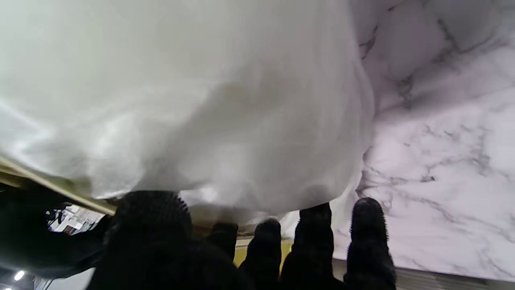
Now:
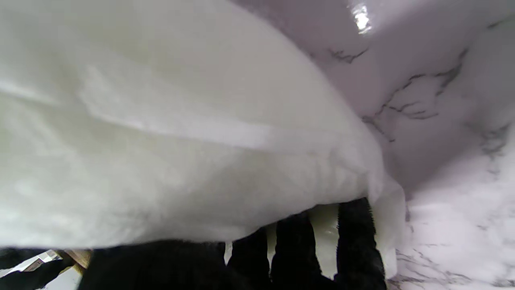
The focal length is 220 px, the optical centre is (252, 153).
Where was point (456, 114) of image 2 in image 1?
[378, 72]
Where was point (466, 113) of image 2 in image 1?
[385, 71]
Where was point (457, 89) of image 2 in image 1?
[376, 55]
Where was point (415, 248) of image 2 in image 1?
[368, 165]
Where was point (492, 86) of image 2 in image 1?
[398, 51]
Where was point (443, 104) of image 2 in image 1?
[369, 66]
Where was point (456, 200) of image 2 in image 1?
[388, 129]
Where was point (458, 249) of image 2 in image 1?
[395, 162]
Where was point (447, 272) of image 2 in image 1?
[391, 178]
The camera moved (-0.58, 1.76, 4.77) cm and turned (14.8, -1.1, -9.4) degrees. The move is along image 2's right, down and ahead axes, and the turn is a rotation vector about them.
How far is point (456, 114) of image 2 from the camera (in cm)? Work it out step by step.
Match in image 1: (378, 72)
Lens distortion: small
With the camera's turn undone = (378, 72) rotated by (-14.8, 1.1, 9.4) degrees = (384, 152)
Parallax in x = 384 - 456 = -72 px
Pixels from centre = 384 - 252 = 132 px
Depth = (focal length · move right - pixels from centre · move ahead) / parallax = (220 · (-0.58) - 132 · 4.77) / (-72) = (-127.6 - 629.64) / (-72) = -757.24 / (-72) = 10.5 cm
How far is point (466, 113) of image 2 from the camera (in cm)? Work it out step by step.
Match in image 1: (385, 71)
Lens distortion: small
With the camera's turn undone = (385, 71) rotated by (-14.8, 1.1, 9.4) degrees = (391, 152)
Parallax in x = 391 - 466 = -75 px
Pixels from centre = 391 - 252 = 139 px
Depth = (focal length · move right - pixels from centre · move ahead) / parallax = (220 · (-0.58) - 139 · 4.77) / (-75) = (-127.6 - 663.03) / (-75) = -790.63 / (-75) = 10.5 cm
